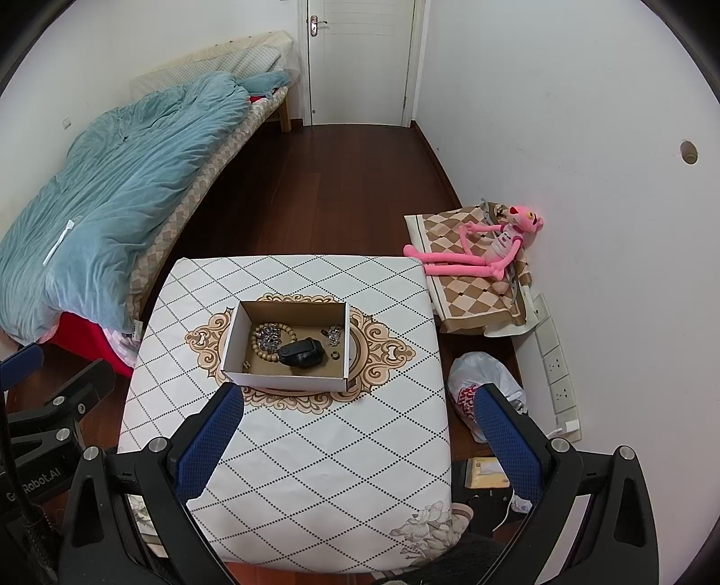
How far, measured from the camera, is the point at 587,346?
49.8cm

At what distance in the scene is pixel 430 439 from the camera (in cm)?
37.3

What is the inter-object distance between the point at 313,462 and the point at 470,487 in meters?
0.556

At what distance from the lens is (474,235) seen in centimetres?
90.8

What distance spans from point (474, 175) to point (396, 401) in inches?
43.71

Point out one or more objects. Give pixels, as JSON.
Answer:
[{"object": "white plastic bag", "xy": [482, 379]}, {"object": "bracelet", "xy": [266, 344]}]

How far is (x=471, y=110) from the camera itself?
39.03 inches

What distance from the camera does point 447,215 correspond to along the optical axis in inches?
37.74

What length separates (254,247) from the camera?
46.37 inches

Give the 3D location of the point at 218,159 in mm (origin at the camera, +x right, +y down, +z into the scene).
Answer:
(-545, -575, 879)

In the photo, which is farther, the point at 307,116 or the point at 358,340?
the point at 307,116

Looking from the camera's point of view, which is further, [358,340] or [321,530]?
[358,340]

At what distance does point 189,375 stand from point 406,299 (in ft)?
1.371

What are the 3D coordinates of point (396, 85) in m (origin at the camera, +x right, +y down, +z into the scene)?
(0.316, -1.795, 1.725)

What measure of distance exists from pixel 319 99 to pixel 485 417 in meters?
2.496

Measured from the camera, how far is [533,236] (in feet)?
2.355

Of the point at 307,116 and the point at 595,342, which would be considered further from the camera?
the point at 307,116

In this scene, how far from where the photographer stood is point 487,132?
0.898 metres
